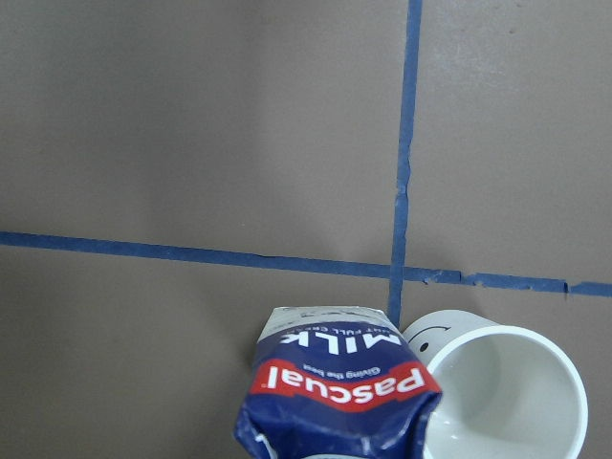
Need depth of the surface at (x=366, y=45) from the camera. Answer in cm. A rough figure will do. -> approximately 33 cm
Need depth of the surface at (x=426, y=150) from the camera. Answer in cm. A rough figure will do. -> approximately 33 cm
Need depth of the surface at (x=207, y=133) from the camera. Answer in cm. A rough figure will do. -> approximately 33 cm
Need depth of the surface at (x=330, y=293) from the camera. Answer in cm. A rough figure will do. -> approximately 32 cm
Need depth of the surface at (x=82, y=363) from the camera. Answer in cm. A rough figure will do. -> approximately 32 cm
